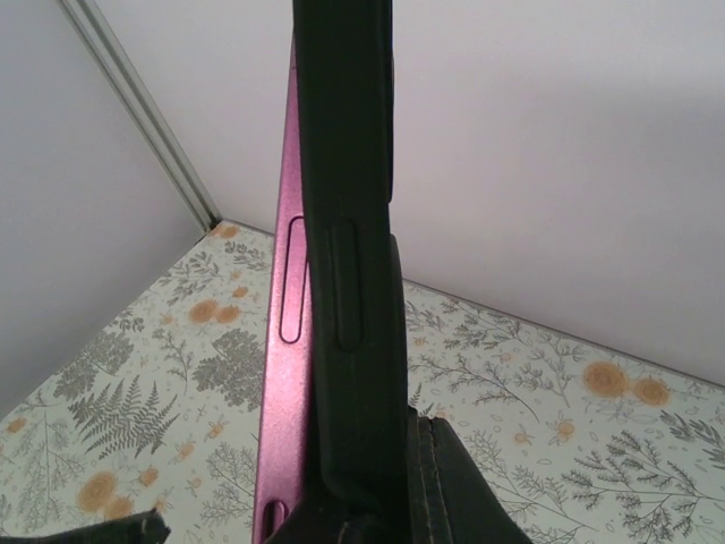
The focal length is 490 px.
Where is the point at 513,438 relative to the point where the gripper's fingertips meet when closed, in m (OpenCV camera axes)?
(0.133, 0.118, 0.344)

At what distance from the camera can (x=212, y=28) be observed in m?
0.507

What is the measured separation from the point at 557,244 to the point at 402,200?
16.7cm

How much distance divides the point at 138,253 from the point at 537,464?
631mm

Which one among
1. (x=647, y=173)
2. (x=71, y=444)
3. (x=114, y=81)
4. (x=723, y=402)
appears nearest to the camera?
(x=647, y=173)

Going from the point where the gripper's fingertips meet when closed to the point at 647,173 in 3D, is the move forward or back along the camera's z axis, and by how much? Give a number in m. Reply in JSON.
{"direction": "forward", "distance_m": 0.238}

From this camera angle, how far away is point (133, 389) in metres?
0.596

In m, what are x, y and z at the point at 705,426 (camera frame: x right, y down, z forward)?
(0.297, 0.134, 0.402)

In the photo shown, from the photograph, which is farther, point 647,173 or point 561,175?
point 561,175

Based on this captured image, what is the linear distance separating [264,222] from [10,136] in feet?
1.058

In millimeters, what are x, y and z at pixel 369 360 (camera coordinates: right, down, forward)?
(1, 12, 66)

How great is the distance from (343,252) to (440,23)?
13.40 inches

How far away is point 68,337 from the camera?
2.320 ft

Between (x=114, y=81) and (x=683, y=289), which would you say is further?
(x=114, y=81)

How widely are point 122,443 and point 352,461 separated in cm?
56.9

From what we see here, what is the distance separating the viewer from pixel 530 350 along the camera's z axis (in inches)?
19.56

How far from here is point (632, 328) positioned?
446 millimetres

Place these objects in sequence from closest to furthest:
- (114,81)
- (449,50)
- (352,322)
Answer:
(352,322), (449,50), (114,81)

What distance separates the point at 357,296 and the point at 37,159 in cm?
69.7

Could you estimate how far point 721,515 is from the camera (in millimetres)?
357

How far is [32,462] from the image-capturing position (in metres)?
0.557

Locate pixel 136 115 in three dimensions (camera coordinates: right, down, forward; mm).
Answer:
(-313, -218, 690)

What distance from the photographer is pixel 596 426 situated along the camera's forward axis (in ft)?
1.401

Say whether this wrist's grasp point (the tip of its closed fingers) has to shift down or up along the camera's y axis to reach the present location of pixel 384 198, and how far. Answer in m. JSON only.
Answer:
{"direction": "up", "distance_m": 0.045}

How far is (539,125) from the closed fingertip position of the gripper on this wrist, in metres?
0.326

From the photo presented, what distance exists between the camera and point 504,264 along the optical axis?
1.613 feet
